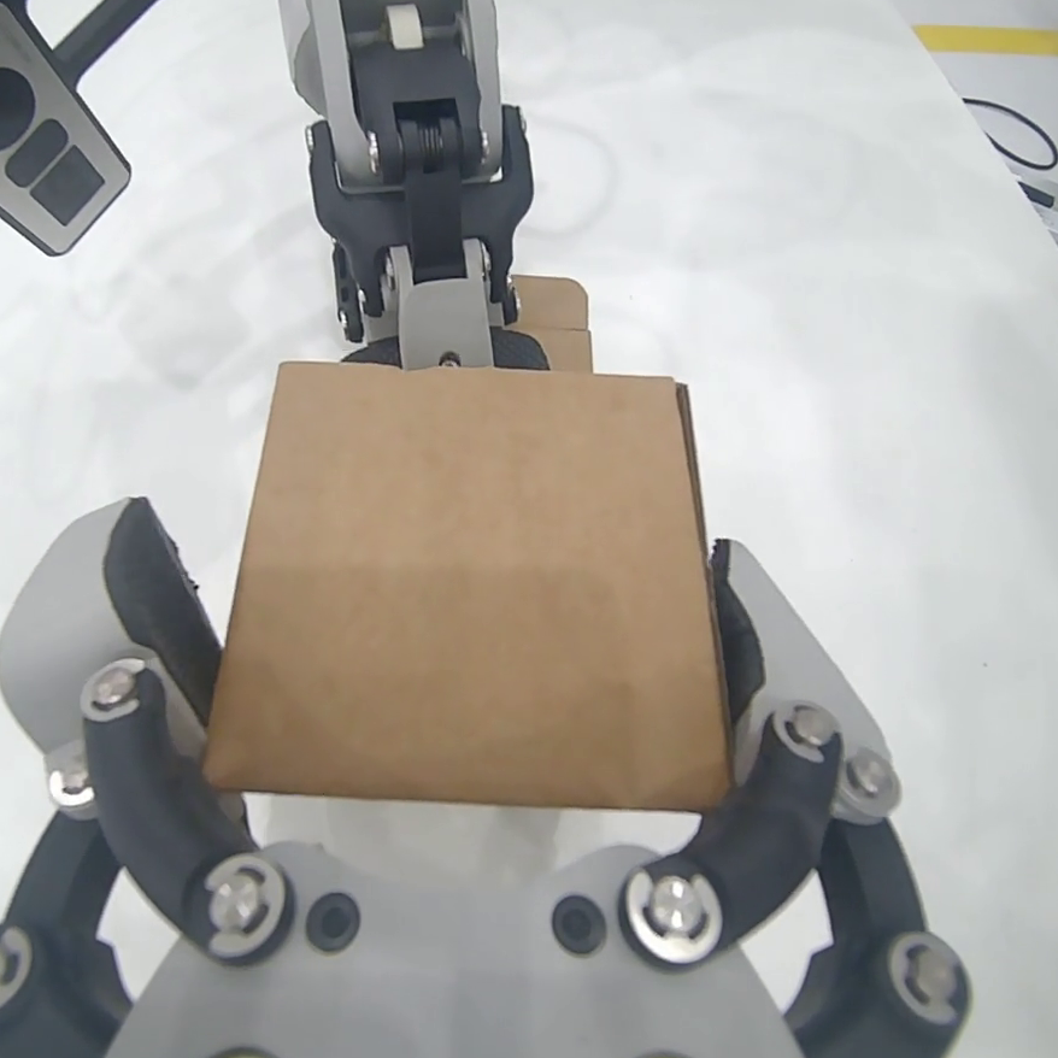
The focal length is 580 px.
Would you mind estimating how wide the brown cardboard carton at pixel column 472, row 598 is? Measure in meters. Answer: It measures about 0.080 meters.
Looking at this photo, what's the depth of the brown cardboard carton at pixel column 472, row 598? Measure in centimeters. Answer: About 9.7 centimeters.
